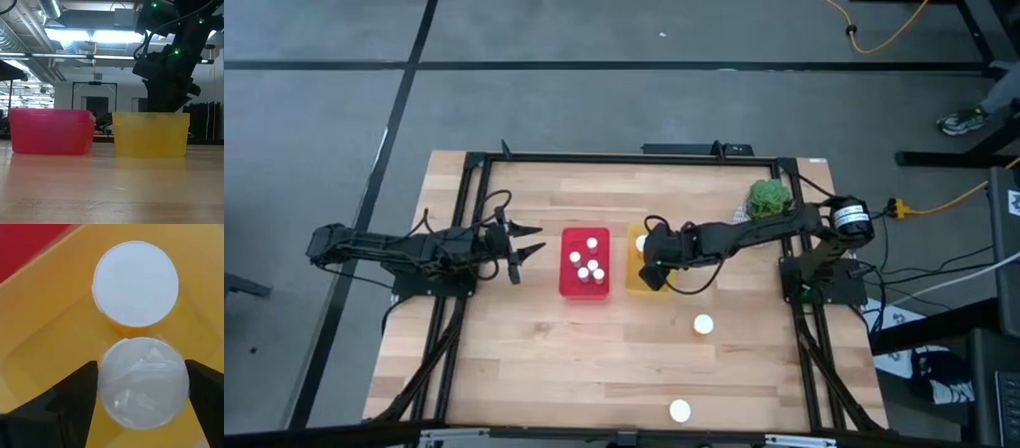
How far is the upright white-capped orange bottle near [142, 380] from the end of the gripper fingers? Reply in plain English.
1.4 cm, roughly.
